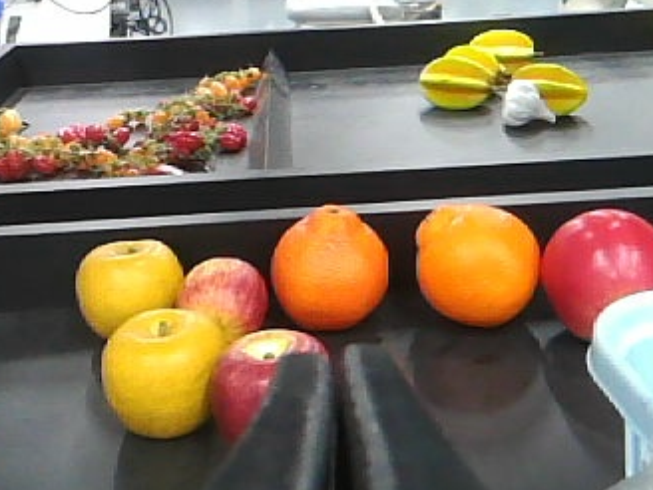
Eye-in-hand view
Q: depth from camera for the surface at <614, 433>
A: 24.6 inches
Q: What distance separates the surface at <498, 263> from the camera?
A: 28.1 inches
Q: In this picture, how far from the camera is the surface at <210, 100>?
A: 52.9 inches
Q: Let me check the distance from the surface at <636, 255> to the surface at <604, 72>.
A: 33.1 inches
